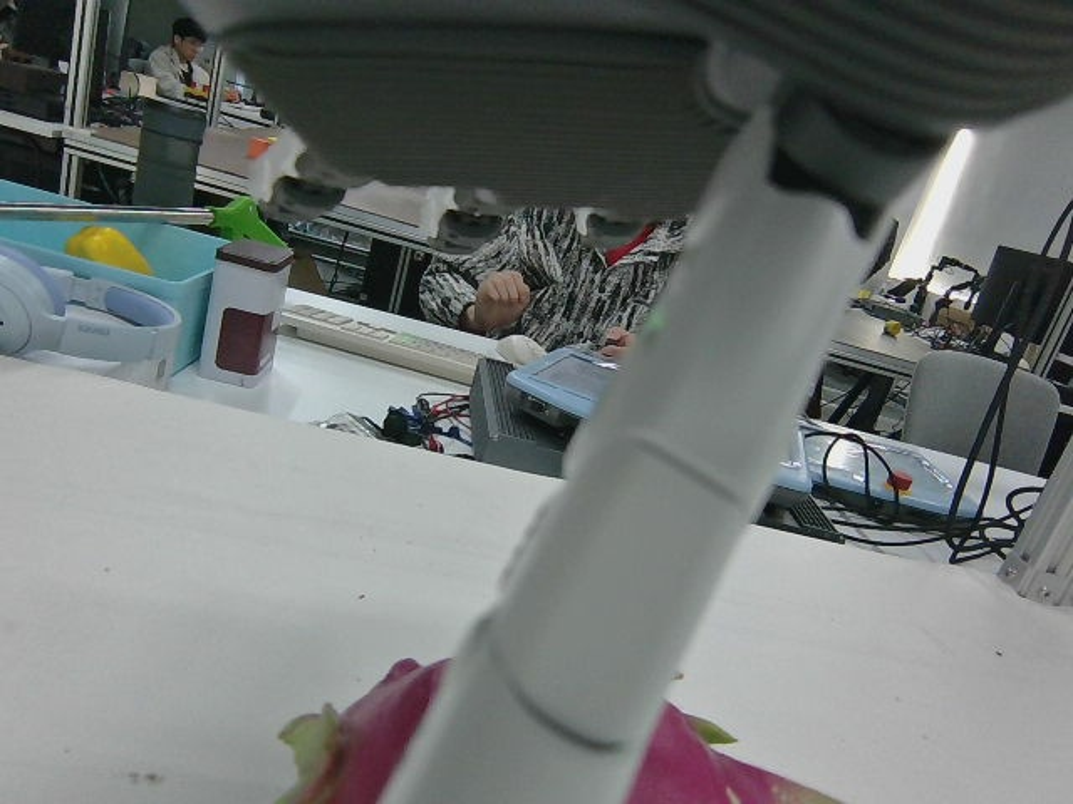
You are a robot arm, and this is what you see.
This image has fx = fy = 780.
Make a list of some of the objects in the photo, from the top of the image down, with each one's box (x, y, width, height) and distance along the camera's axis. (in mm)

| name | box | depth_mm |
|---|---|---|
| gray trash bin | [132, 99, 74, 109] | 969 |
| light blue plastic bin | [0, 181, 226, 191] | 902 |
| yellow toy | [65, 226, 88, 49] | 791 |
| white headphones | [0, 245, 181, 132] | 527 |
| white keyboard | [282, 305, 203, 80] | 974 |
| pink dragon fruit | [278, 658, 555, 146] | 192 |

